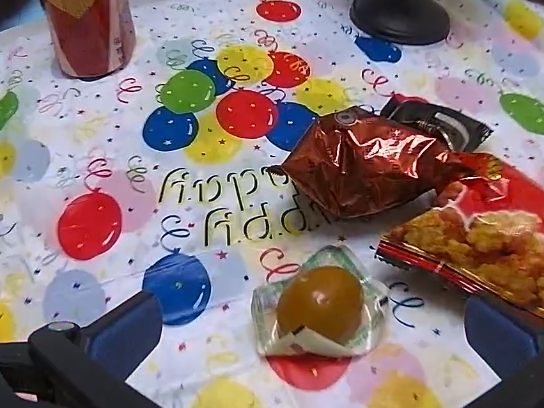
After applying np.flipud to the image, which would appear higher, the dark brown wrapper or the round brown snack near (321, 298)?
[A] the round brown snack
[B] the dark brown wrapper
[A]
Turned upside down by a half turn, would the image show the dark brown wrapper in its left half?
[A] yes
[B] no
[A]
If the dark brown wrapper were pushed sideways toward the image's nearest edge, would it go right or left?
[A] left
[B] right
[B]
